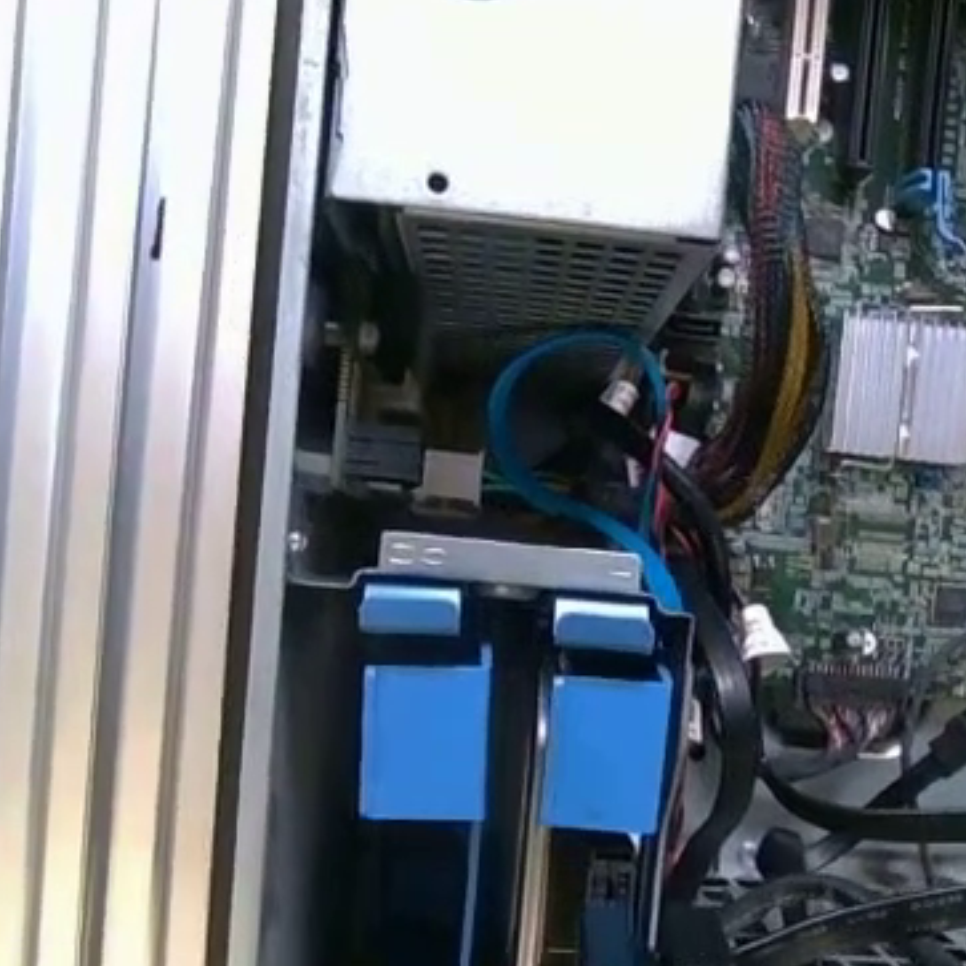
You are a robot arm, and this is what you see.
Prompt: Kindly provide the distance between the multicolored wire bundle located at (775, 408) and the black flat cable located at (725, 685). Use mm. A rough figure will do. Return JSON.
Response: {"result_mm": 70}

